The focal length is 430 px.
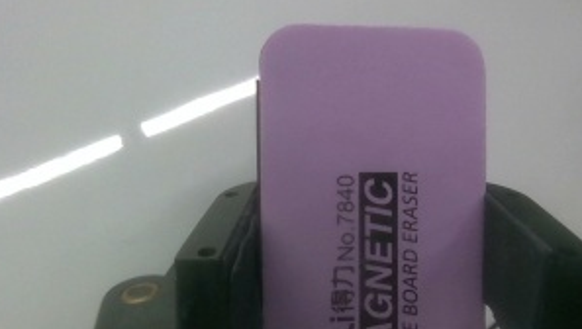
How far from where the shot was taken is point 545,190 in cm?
21.9

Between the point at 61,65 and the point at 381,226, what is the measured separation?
12.7 centimetres

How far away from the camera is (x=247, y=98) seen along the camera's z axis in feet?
0.567

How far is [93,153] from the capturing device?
5.93 inches

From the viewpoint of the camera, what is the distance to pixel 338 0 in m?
0.197

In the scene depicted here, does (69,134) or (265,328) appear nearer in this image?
(265,328)

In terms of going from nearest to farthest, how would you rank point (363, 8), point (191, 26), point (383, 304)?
point (383, 304), point (191, 26), point (363, 8)

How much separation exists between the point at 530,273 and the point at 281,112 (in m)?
0.055

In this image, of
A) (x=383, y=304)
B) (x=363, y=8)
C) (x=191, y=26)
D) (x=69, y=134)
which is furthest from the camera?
(x=363, y=8)

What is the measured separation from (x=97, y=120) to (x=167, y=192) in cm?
3.4

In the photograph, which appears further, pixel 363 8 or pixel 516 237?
pixel 363 8

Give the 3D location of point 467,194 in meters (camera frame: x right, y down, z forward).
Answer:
(0.037, 0.006, 0.086)

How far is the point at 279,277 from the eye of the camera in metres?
0.087

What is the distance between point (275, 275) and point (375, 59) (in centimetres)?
4.8

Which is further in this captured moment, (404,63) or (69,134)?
(69,134)

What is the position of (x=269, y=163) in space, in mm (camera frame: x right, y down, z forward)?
(-4, 0, 87)

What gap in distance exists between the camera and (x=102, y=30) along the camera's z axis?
16.0cm

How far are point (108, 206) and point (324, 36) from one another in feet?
0.331

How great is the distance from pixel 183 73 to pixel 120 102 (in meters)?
0.025

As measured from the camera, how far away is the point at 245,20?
179 mm

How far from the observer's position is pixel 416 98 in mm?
85

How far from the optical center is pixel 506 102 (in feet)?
0.728

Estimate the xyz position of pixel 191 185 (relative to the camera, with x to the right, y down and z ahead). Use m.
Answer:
(-0.036, 0.008, 0.159)
